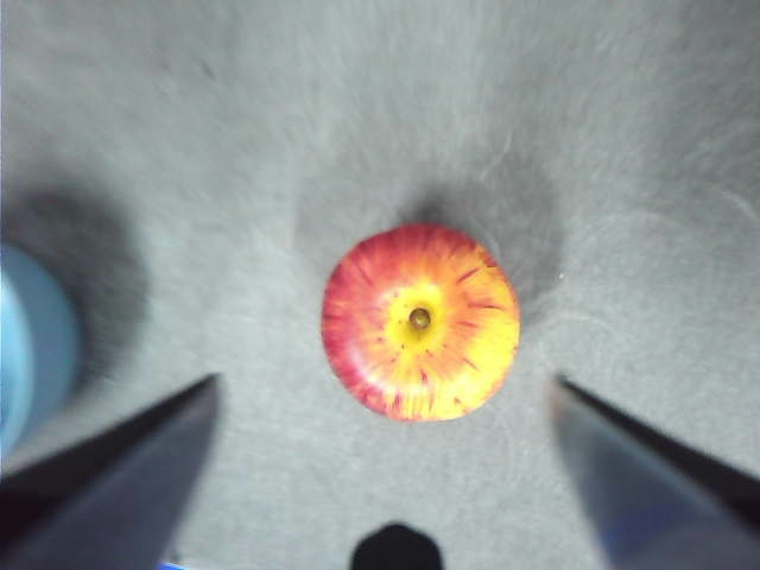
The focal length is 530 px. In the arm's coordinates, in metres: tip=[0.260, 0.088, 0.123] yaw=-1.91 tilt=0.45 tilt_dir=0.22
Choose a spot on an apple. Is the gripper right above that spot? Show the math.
Apple: at (420, 309)
Spot straight below the gripper: (422, 362)
Offset right in the image ≈ -0.001 m
Offset up in the image ≈ 0.018 m
Image right, in the arm's axes = (cos(yaw), sin(yaw)) = (cos(-1.91), sin(-1.91)) = (-0.333, -0.943)
Image up, in the arm's axes = (-sin(yaw), cos(yaw)) = (0.943, -0.333)
Move = offset right × image right + offset up × image up = -0.001 × (-0.333, -0.943) + 0.018 × (0.943, -0.333) = (0.017, -0.005) m
New position = tip + move = (0.260, 0.088) + (0.017, -0.005) = (0.277, 0.083) m
Distance to move = √(0.017² + (-0.005)²) = 0.018 m
Lined up (within 0.02 m)? 0.018 < 0.02, so yes
